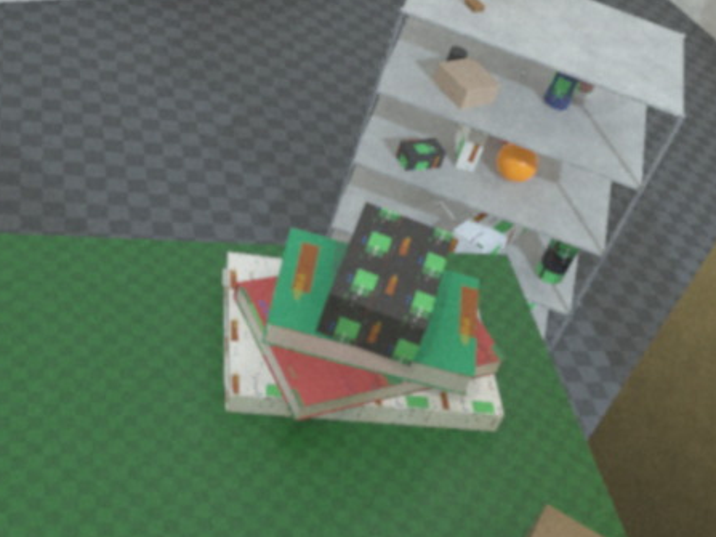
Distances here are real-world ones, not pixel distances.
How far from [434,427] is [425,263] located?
0.142m

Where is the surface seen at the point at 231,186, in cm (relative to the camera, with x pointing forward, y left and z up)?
(249.0, 29.0, 18.8)

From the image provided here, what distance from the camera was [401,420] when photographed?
3.000ft

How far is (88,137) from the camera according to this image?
248.3 cm

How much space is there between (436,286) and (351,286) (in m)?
0.074

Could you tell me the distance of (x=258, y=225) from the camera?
242.1cm

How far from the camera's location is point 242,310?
931mm

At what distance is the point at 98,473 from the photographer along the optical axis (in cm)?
81.1

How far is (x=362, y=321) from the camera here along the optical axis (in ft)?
2.807

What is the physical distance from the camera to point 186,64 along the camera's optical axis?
2781 mm

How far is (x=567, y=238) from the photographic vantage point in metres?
2.099

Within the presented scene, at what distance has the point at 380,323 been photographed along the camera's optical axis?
0.852m

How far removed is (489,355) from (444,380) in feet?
0.221

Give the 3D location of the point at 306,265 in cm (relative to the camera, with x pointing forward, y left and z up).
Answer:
(92.9, 4.4, 0.3)

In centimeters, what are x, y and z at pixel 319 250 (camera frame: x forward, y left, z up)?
(94.6, 3.4, 1.6)
